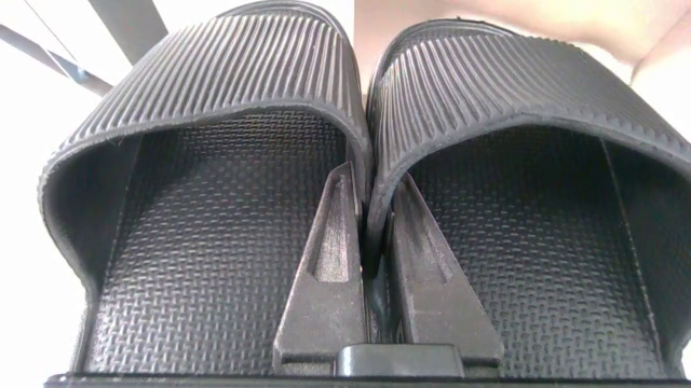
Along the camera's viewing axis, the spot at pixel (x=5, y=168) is 0.882 meters out.
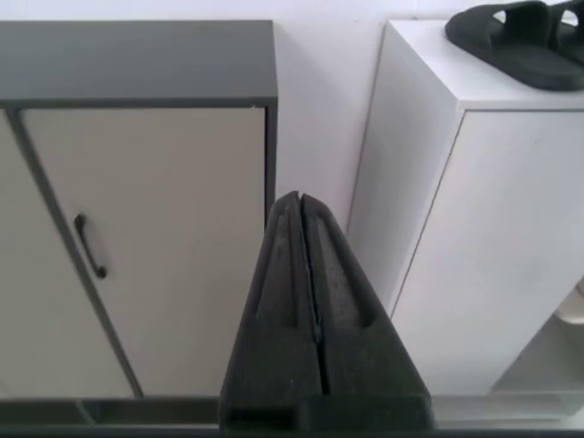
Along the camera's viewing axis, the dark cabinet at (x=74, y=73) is 0.406 meters out.
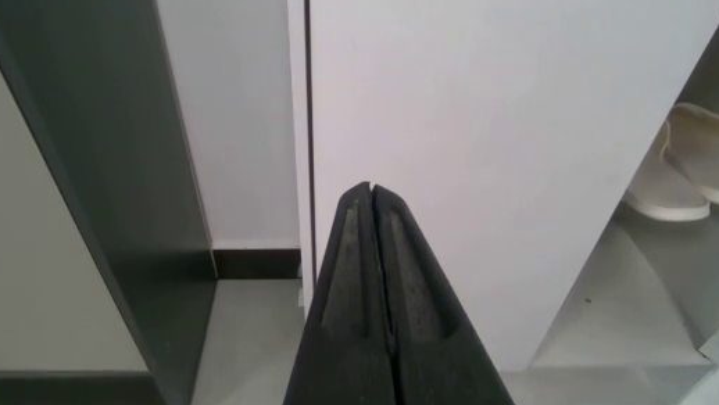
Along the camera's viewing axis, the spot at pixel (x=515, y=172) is 0.343 meters out.
